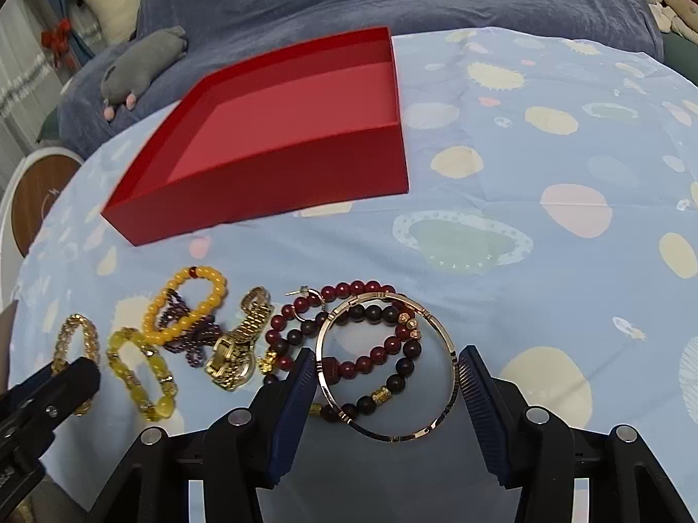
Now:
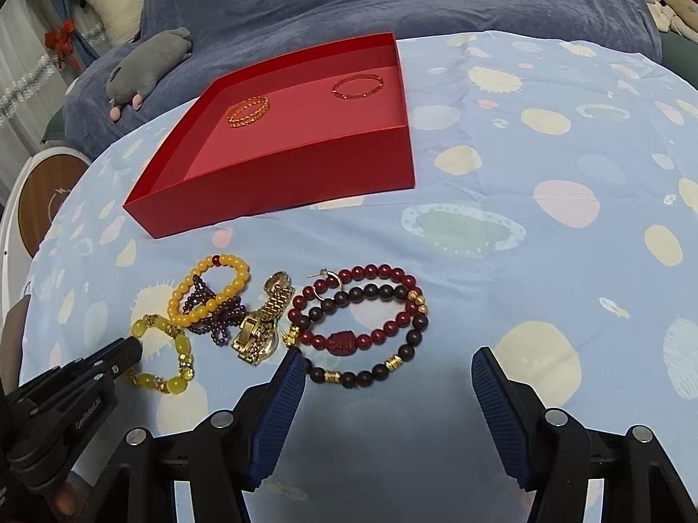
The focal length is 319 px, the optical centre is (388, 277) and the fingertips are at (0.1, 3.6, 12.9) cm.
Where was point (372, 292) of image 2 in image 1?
[358, 313]
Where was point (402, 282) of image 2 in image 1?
[392, 302]
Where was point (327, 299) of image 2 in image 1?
[308, 321]
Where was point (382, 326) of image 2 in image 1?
[369, 353]
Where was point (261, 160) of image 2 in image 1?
[245, 162]
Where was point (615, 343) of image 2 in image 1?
[630, 369]
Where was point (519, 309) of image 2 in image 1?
[526, 332]
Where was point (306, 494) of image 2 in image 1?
out of view
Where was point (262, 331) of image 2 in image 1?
[237, 355]
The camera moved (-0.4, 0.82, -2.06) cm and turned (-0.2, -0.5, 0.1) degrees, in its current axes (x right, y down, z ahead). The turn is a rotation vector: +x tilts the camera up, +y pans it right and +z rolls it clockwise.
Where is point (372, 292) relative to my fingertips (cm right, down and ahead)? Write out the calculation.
In image 1: (358, 313)
Lens distortion: small
Without the rotation = (358, 313) rotated by (0.2, 0.5, -0.1) degrees = (361, 312)
Parallax in y = 312 - 292 = 20 px
Pixels from centre = 312 - 277 = 35 px
Depth = (focal length * move down - pixels from centre * move ahead) / parallax = (319 * 0.82 - 35 * (-2.06)) / 20 = (261.58 - (-72.1)) / 20 = 333.68 / 20 = 16.7 cm
Right of the camera = (x - centre x) * depth / focal length = (372 - 388) * 16.7 / 319 = -0.8 cm
Down from the camera = (y - centre y) * depth / focal length = (292 - 277) * 16.7 / 319 = 0.8 cm
From the fingertips = (right, down, depth) - fingertips = (-0.8, 0.8, 16.7) - (0.1, 3.6, 12.9) = (-0.9, -2.8, 3.8) cm
If I closed now, would that point be between the fingertips? no
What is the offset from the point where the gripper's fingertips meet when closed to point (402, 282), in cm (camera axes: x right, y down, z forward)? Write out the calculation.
In image 1: (392, 302)
Lens distortion: small
Without the rotation = (392, 302) rotated by (0.2, 0.5, -0.1) degrees = (395, 301)
Parallax in y = 301 - 282 = 19 px
Pixels from centre = 301 - 277 = 24 px
Depth = (focal length * move down - pixels from centre * move ahead) / parallax = (319 * 0.82 - 24 * (-2.06)) / 19 = (261.58 - (-49.44)) / 19 = 311.02 / 19 = 16.4 cm
Right of the camera = (x - centre x) * depth / focal length = (402 - 388) * 16.4 / 319 = 0.7 cm
Down from the camera = (y - centre y) * depth / focal length = (282 - 277) * 16.4 / 319 = 0.3 cm
From the fingertips = (right, down, depth) - fingertips = (0.7, 0.3, 16.4) - (0.1, 3.6, 12.9) = (0.6, -3.3, 3.5) cm
If I closed now, would that point be between the fingertips? no
